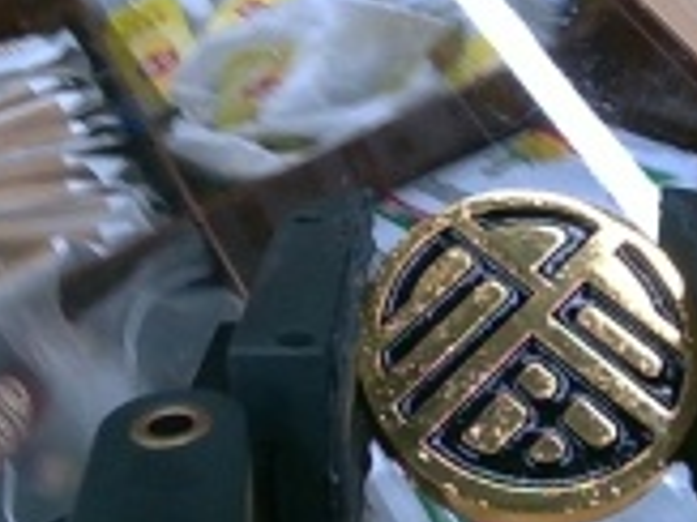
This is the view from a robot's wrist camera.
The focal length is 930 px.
Q1. For this photo, is the spot at (x=27, y=250) or the spot at (x=639, y=267) closer to the camera? Answer in a sentence.
A1. The spot at (x=639, y=267) is closer to the camera.

Q2. Tell me the distance between the camera and the white sachets at (x=262, y=70). Use millimeters. Tell me briefly.
A2. Around 253 millimetres.

Q3. Work out how far the spot at (x=91, y=211) is from the camera's viewpoint. Use millimeters. Tell me briefly.
A3. Depth: 229 millimetres.

